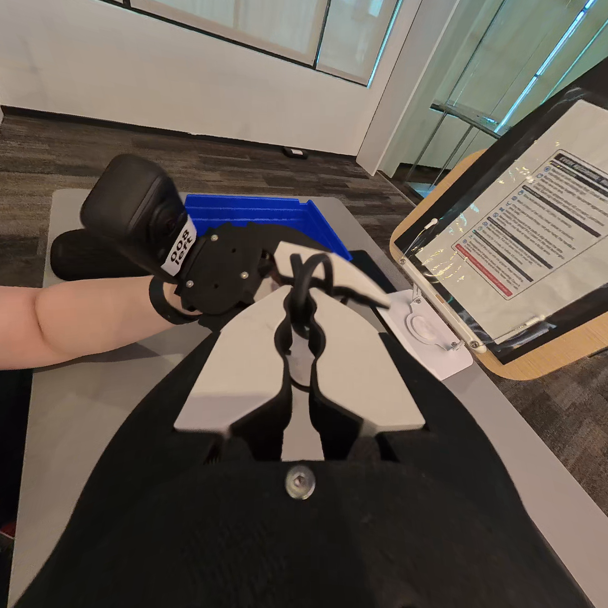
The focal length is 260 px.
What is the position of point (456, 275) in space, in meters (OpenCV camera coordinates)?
(0.263, -0.049, 0.440)

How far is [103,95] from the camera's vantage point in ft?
6.544

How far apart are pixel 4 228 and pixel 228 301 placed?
1.844m

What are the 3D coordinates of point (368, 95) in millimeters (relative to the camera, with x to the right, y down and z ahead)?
(728, -2364, 2897)

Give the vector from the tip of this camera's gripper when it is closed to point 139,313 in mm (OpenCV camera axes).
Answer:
(-191, 18, 154)

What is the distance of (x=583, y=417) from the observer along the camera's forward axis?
159.4cm

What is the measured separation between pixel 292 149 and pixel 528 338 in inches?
122.37

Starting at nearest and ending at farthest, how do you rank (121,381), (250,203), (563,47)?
(121,381) < (250,203) < (563,47)

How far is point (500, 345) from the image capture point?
1.279 ft

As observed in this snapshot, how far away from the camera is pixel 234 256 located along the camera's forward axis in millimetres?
191

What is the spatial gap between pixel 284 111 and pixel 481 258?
2989 mm

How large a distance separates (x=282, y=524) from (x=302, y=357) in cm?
41.3

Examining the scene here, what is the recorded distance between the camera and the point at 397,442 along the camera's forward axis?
0.200 ft

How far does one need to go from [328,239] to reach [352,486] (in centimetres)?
55.7

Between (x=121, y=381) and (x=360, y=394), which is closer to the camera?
(x=360, y=394)

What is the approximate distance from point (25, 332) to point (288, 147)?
3234mm

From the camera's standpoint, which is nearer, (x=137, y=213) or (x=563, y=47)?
(x=137, y=213)

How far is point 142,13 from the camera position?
5.920ft

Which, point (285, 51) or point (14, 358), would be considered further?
point (285, 51)

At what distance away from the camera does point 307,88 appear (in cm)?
257.9

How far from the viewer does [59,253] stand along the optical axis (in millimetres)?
431

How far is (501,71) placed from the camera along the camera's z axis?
3.483m

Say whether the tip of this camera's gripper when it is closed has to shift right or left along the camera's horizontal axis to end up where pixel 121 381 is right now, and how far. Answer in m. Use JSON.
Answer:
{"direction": "left", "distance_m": 0.252}

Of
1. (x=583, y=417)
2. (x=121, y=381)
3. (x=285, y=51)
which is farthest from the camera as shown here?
(x=285, y=51)

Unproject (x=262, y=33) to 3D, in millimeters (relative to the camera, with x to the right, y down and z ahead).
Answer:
(-358, -2303, 2174)

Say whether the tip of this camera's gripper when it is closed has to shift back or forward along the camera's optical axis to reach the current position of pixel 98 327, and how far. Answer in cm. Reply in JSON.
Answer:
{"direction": "forward", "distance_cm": 16.2}

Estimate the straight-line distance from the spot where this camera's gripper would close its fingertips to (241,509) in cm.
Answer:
10.9
